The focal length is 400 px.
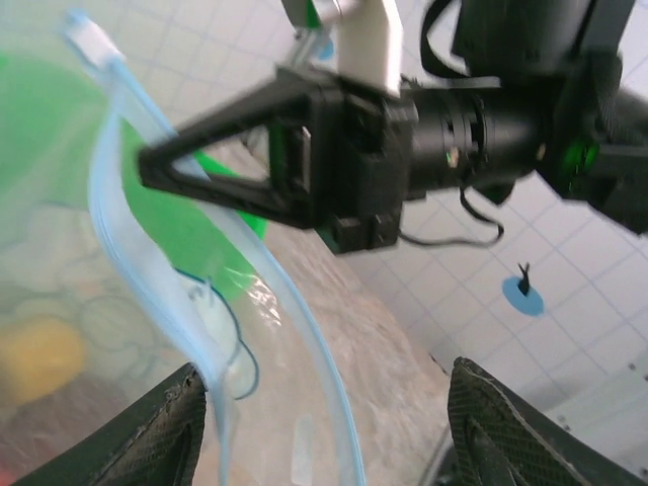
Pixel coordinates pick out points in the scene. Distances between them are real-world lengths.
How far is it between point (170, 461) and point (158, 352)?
380 mm

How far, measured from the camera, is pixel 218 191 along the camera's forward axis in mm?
177

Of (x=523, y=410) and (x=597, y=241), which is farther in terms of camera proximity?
(x=597, y=241)

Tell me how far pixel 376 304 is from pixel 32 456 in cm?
56.7

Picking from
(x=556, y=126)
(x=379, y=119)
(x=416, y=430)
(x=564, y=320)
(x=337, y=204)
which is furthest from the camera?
(x=564, y=320)

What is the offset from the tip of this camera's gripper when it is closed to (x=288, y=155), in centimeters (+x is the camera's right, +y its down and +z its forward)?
(-1.7, -7.3, 8.1)

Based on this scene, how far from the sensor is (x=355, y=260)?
88.0 cm

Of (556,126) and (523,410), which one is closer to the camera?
(523,410)

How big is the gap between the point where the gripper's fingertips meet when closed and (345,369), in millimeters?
515

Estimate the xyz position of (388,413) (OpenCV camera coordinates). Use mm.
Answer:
(95, 244, 572)

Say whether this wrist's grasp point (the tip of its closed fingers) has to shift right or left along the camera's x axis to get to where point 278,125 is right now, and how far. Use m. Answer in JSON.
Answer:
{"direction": "left", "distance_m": 0.020}

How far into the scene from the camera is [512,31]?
0.577ft

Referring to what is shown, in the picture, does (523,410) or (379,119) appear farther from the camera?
(379,119)

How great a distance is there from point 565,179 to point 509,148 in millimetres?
34

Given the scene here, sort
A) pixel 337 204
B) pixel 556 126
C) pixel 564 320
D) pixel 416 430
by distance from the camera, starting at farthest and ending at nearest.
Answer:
pixel 564 320
pixel 416 430
pixel 556 126
pixel 337 204

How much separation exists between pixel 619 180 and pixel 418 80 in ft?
2.077

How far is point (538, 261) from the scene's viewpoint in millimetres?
697

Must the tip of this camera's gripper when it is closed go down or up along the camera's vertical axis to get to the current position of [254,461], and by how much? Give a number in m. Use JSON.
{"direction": "down", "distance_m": 0.191}

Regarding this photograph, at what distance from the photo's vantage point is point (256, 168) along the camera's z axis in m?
0.867

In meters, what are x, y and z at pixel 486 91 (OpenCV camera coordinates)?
(0.084, -0.078, 0.201)

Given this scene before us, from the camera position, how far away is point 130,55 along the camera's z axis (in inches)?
24.49

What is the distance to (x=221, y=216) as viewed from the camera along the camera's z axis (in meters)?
0.188

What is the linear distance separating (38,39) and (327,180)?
56.9 centimetres

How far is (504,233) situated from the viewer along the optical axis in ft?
2.356

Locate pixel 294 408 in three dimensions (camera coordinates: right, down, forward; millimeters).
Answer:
(-35, 200, 484)

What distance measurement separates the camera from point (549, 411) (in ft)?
2.275

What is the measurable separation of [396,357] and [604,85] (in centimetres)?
55.9
